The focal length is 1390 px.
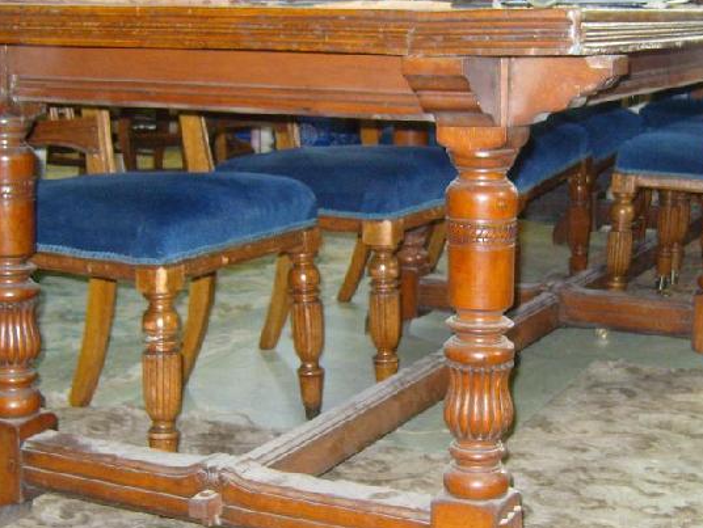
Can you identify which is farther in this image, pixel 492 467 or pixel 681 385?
pixel 681 385

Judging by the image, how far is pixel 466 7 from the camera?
1.78 metres

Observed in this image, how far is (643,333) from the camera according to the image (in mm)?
3428

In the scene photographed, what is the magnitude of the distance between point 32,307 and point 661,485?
1153 millimetres

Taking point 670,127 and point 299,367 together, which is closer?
point 299,367

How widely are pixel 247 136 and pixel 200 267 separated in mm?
4176

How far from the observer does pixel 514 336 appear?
317cm

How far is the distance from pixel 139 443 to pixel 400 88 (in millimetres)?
1212

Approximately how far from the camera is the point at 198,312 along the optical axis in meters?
3.02

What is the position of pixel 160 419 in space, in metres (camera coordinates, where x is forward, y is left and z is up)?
(2.40, 0.33, -0.27)

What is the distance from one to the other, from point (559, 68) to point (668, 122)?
8.03 feet

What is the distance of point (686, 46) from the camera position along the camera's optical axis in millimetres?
2449

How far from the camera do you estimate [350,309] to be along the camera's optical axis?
3903 mm

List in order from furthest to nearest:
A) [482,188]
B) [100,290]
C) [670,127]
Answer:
[670,127] > [100,290] > [482,188]

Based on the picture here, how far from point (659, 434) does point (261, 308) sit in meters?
1.46

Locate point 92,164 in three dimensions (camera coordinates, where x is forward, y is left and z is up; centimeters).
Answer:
(288, 53, 20)

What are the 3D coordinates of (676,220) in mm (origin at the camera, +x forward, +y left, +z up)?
(3991, -939, 125)

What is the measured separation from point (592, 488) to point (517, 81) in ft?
3.17

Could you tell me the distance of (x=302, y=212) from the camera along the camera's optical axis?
2.66m

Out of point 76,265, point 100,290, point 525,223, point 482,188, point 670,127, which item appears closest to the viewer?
point 482,188

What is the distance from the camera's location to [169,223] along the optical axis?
2.34 m

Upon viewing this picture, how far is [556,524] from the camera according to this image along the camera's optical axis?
231 centimetres

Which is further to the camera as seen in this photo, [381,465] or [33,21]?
[381,465]
